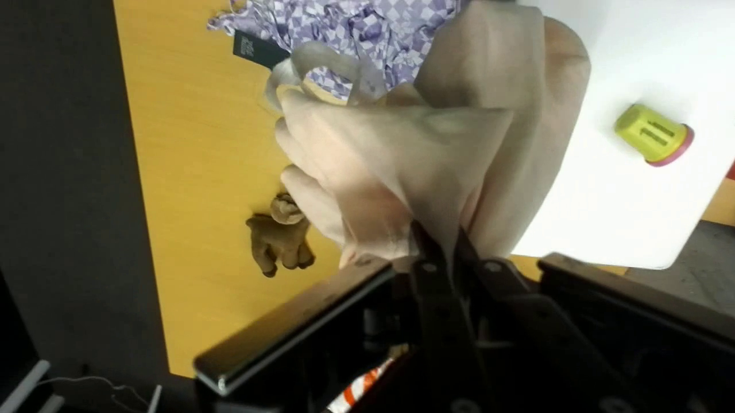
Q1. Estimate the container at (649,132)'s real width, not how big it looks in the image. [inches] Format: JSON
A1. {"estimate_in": 1.8}

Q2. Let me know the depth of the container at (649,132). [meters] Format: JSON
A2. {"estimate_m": 0.438}

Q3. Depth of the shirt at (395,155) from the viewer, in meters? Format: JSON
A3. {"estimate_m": 0.169}

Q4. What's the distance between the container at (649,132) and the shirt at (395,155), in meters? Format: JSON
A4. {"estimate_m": 0.394}

